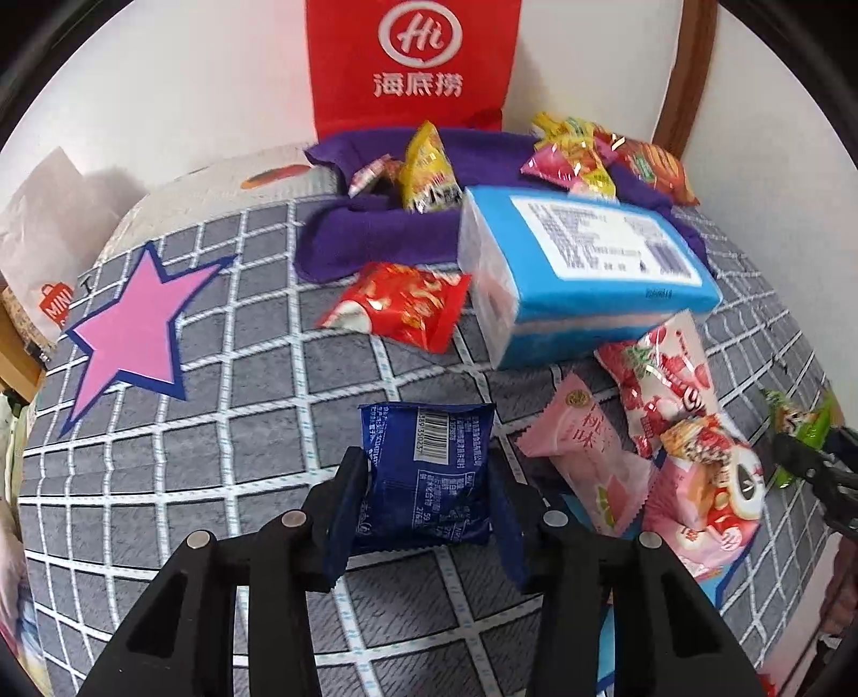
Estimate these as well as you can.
the red snack packet seen at (403, 303) end-to-end length: 6.2 centimetres
measured depth of the grey checked cover: 12.0 centimetres
